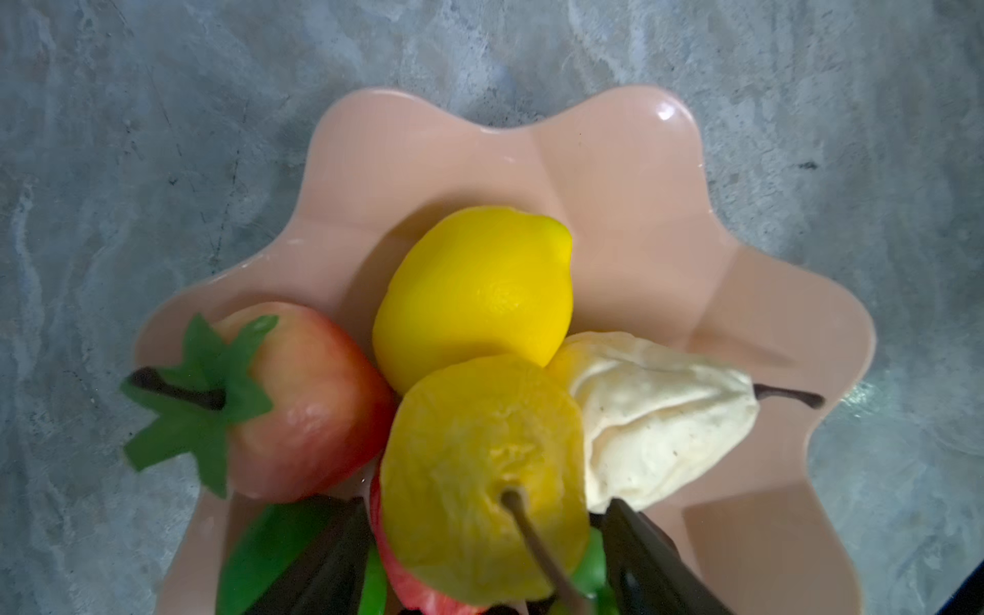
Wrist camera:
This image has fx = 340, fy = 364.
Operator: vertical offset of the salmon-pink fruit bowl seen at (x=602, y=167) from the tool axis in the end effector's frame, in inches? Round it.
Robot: The gripper should go 3 in up.
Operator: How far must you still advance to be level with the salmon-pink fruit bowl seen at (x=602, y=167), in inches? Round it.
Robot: Approx. 3 in.
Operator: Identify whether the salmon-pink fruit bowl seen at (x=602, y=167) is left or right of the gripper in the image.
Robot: Right for the salmon-pink fruit bowl seen at (x=602, y=167).
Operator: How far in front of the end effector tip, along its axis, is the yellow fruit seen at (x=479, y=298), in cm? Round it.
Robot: About 3 cm, forward only.
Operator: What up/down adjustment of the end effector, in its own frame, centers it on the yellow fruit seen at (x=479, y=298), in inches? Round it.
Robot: Move 2 in up.
